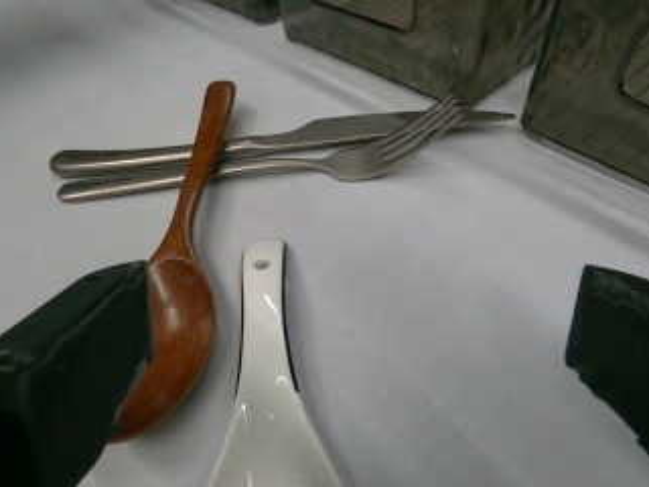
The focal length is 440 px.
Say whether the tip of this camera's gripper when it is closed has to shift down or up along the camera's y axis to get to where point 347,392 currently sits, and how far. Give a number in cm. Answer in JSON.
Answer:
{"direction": "down", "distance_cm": 3.9}

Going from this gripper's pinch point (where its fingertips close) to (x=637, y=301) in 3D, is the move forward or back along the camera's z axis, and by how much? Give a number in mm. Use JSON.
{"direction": "back", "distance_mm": 44}

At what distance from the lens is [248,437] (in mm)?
122

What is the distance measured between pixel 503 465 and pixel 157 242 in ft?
0.489

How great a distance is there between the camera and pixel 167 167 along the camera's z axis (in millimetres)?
213

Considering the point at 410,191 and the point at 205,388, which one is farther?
the point at 410,191

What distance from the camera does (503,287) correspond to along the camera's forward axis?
0.155 metres

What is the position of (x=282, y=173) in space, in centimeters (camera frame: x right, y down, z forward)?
(-2.0, -3.3, 20.6)

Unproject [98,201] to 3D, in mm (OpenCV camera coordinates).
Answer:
(-108, -20, 207)

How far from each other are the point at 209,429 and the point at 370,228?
0.094 metres

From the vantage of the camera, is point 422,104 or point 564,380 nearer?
point 564,380

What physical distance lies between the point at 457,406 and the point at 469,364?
0.57 inches

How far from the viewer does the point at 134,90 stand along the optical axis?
27.5 centimetres

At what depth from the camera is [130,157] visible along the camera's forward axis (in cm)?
21.9

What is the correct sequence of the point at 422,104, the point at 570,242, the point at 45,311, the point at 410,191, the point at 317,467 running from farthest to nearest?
the point at 422,104 > the point at 410,191 > the point at 570,242 > the point at 317,467 > the point at 45,311

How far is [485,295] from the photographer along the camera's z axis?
15.4cm

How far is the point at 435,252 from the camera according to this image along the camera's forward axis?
168mm

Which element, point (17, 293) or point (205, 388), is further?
point (17, 293)

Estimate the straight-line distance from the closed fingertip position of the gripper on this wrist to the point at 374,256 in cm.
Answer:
5.8

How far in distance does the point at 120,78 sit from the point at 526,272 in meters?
0.272

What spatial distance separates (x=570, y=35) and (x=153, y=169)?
0.189 meters

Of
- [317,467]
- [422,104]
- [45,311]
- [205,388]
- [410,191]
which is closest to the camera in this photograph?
[45,311]

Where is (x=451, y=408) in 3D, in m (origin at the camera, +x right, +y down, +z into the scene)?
(0.037, 0.048, 0.130)

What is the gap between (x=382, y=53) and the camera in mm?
239

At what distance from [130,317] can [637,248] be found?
0.169m

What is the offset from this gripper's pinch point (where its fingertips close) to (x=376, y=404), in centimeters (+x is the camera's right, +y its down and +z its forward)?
(0.9, 4.2, 2.0)

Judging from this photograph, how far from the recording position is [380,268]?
16.5 cm
